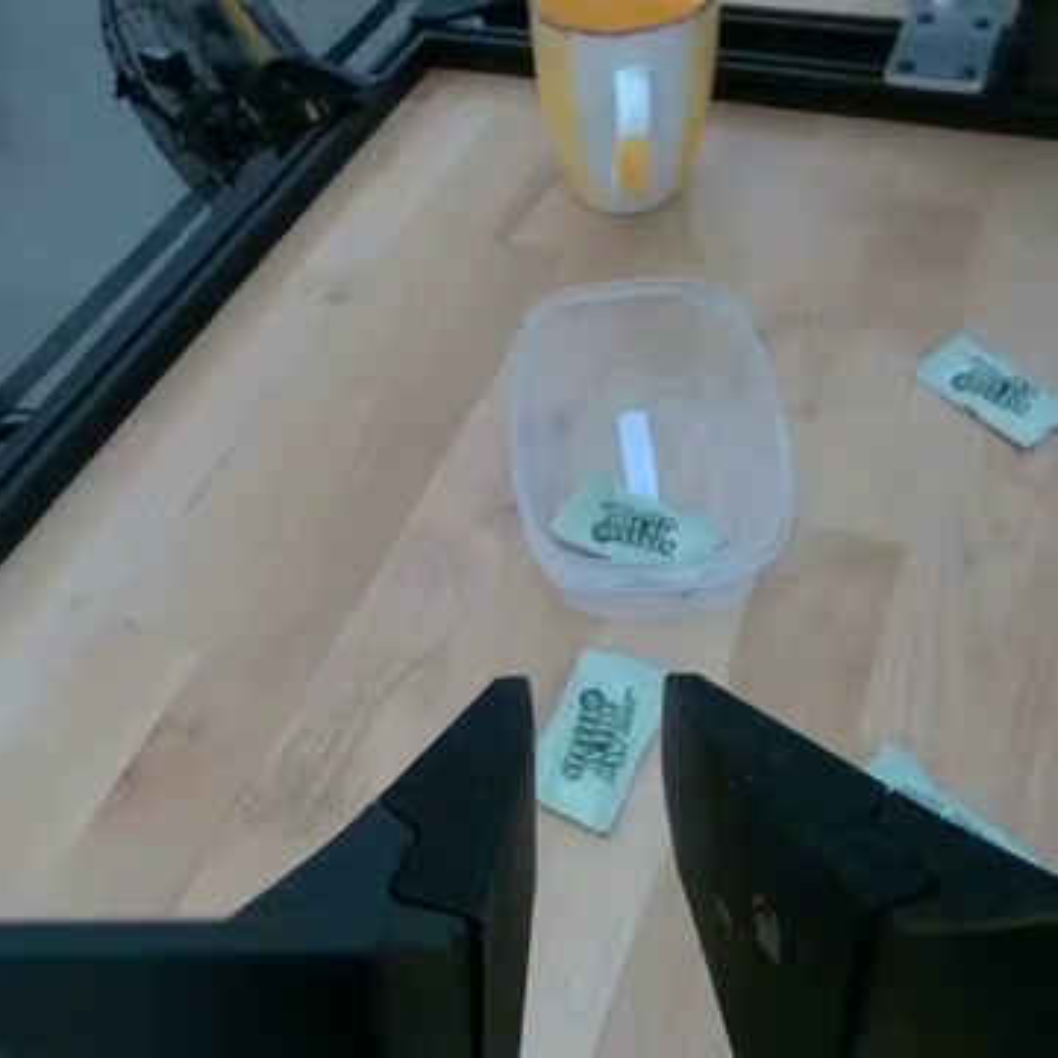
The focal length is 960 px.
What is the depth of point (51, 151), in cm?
224.2
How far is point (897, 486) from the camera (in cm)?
37.3
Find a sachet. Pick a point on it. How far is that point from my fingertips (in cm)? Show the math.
Where the fingertips would meet: pixel (590, 704), depth: about 11.0 cm
Sachet: pixel (598, 739), depth: about 32.3 cm
Forward = object depth - fingertip depth = 32.3 - 11.0 = 21.3 cm
Right of the fingertips: about 2.2 cm
Down from the fingertips: about 4.9 cm
Straight-line distance = sqrt(forward^2 + right^2 + down^2) = sqrt(21.3^2 + 2.2^2 + 4.9^2) = 22.0 cm
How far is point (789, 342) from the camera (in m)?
0.43
